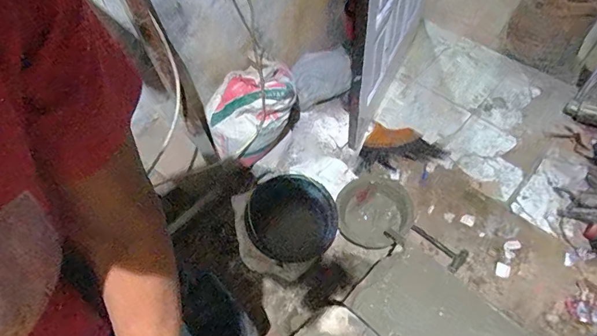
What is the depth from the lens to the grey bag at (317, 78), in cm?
168.8
